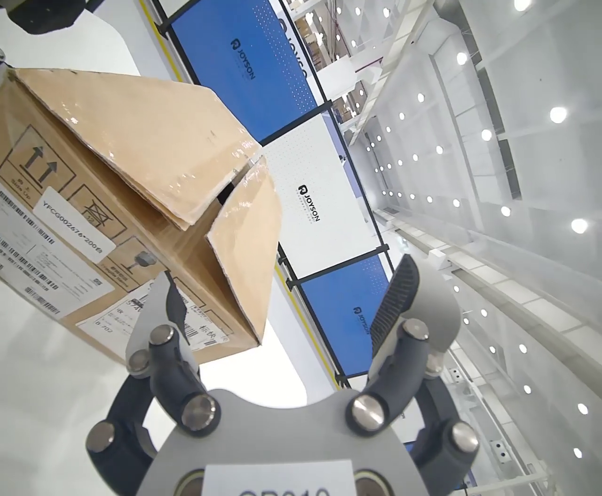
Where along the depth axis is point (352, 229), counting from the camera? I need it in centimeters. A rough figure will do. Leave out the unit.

235

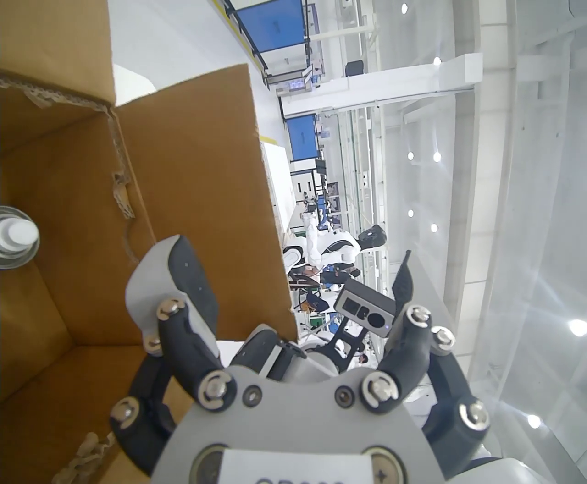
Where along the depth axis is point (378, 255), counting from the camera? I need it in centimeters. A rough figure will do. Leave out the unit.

646

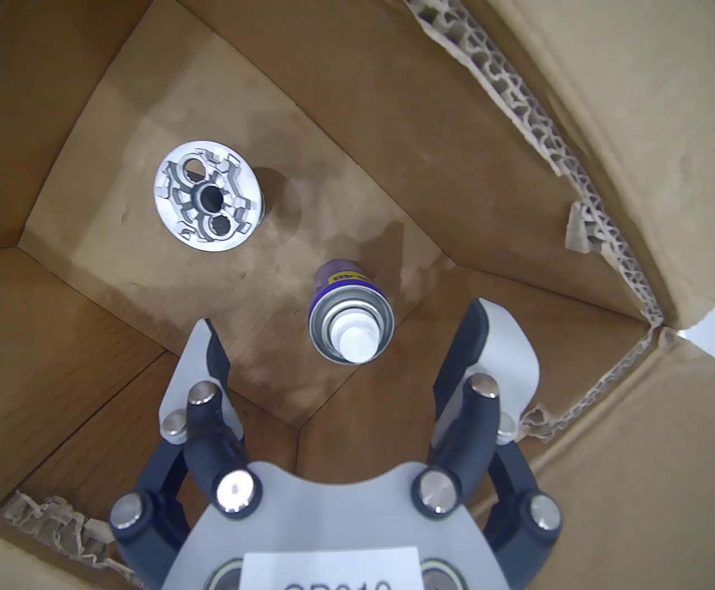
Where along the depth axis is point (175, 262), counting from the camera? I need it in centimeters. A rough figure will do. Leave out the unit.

21

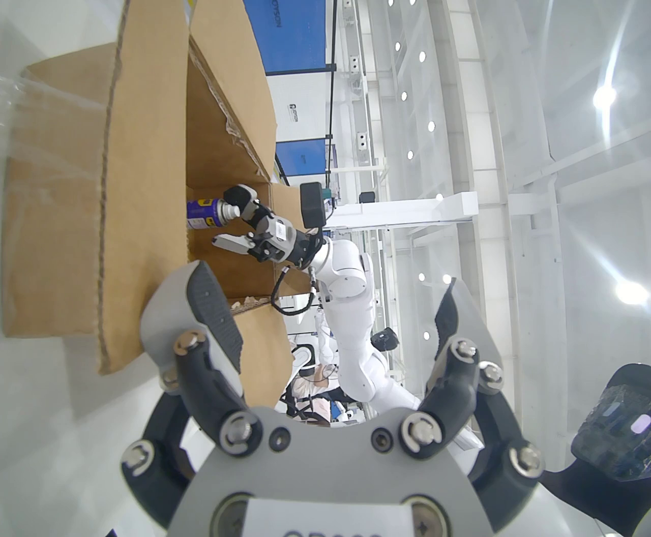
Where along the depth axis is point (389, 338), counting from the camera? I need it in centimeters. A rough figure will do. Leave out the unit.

207

